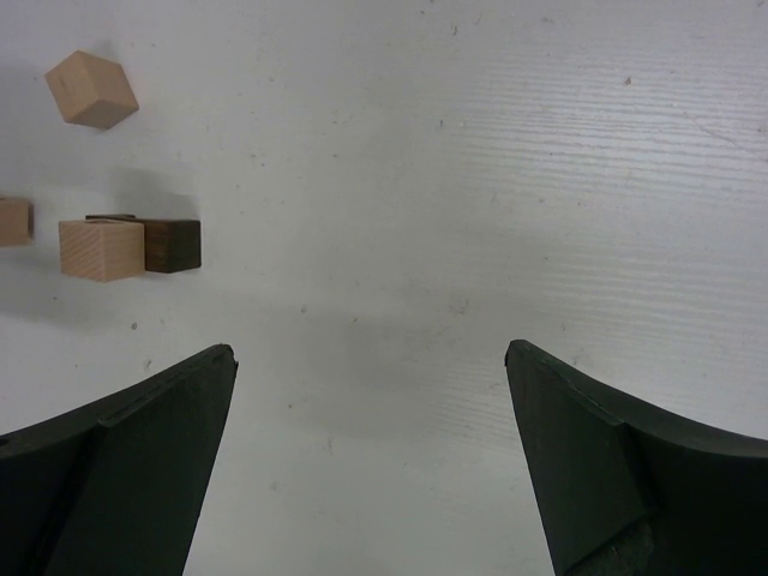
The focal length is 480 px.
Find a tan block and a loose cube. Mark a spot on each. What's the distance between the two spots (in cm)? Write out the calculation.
Tan block: at (102, 249), depth ~ 24.1 cm
Loose cube: at (91, 88), depth ~ 26.1 cm
Difference in the image plane ~ 9.3 cm
Depth difference = 26.1 - 24.1 = 2.0 cm
Distance = sqrt(difference in the image plane**2 + depth difference**2) = sqrt(9.3**2 + 2.0**2) = 9.5 cm
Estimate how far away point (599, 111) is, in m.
0.218
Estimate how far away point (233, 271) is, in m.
0.290
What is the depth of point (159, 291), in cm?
30.9
